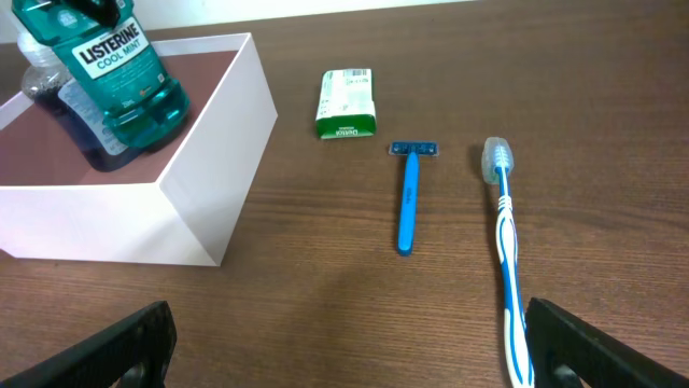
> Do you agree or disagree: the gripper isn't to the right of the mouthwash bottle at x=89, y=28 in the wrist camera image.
Disagree
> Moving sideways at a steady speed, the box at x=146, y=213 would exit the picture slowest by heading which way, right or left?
Right
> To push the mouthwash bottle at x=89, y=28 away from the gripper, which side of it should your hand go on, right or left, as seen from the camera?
Right
